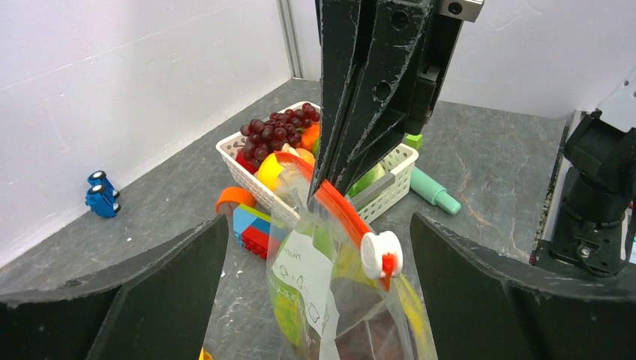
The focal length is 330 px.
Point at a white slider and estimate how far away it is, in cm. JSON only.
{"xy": [380, 244], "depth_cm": 10.9}
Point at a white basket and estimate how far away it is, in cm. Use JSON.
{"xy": [400, 157], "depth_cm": 51.3}
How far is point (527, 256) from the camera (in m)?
0.420
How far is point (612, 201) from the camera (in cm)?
40.0
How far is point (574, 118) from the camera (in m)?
0.636
